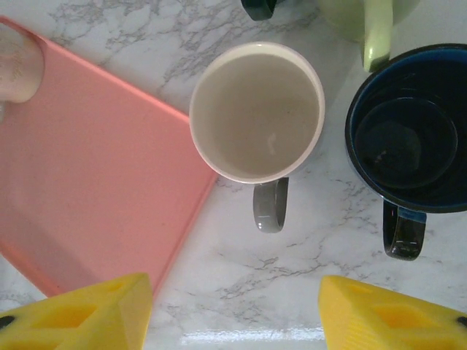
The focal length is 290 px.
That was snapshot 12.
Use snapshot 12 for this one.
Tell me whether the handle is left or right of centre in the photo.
right
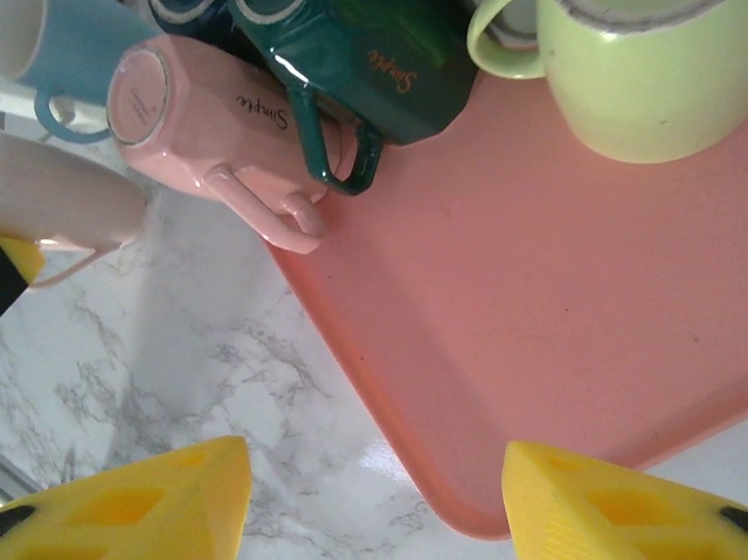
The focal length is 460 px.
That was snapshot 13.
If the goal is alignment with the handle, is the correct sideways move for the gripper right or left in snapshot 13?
right
